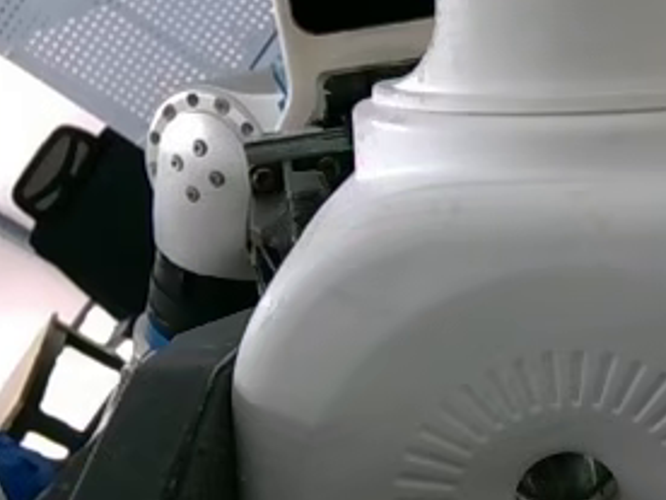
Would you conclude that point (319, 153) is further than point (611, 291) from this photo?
Yes

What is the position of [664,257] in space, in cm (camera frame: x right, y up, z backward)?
(2.6, -0.1, -7.1)

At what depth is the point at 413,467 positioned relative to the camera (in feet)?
0.250

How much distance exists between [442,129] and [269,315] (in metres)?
0.021

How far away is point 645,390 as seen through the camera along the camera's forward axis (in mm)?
73

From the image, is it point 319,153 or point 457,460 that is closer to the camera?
point 457,460

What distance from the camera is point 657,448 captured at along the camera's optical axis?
0.074m

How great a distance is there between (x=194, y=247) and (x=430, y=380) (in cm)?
28.5

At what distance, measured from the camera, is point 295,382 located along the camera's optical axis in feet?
0.251

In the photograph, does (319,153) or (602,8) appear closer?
(602,8)

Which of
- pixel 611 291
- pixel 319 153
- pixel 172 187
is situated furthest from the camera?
pixel 172 187

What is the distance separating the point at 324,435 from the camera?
7.6 cm

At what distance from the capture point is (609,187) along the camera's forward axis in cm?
7.4

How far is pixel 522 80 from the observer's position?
0.078 metres

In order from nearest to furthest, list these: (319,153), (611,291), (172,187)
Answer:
1. (611,291)
2. (319,153)
3. (172,187)

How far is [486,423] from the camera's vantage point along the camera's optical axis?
75 millimetres

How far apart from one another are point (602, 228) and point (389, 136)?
0.069 ft

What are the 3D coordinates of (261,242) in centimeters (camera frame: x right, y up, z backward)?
(-1.6, 0.2, -22.7)

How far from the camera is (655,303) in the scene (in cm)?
7.1

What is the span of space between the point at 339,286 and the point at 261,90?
263 millimetres

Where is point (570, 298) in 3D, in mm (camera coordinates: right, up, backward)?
(18, -4, -72)

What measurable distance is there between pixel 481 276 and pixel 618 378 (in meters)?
0.014
